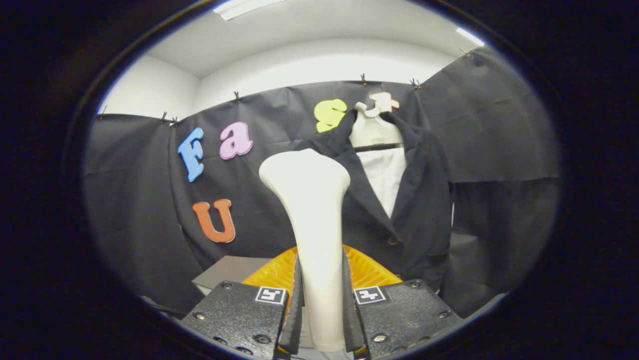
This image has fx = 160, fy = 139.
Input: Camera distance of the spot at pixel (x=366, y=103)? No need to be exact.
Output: approx. 83 centimetres
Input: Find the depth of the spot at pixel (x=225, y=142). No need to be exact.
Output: approx. 74 centimetres
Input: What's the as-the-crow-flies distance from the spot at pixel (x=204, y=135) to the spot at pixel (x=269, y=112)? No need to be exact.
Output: approx. 43 centimetres
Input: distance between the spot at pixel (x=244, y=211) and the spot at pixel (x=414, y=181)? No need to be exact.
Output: approx. 77 centimetres
